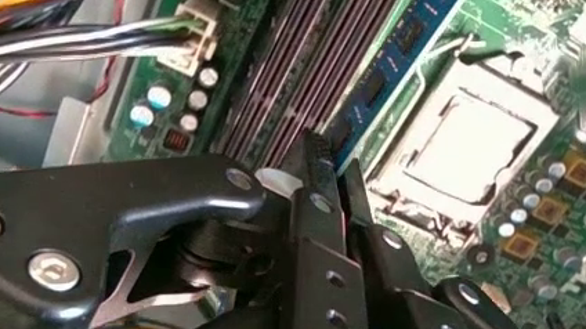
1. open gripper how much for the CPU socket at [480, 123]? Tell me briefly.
roughly 5.5 centimetres
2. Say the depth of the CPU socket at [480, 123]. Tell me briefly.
Roughly 19.3 centimetres.
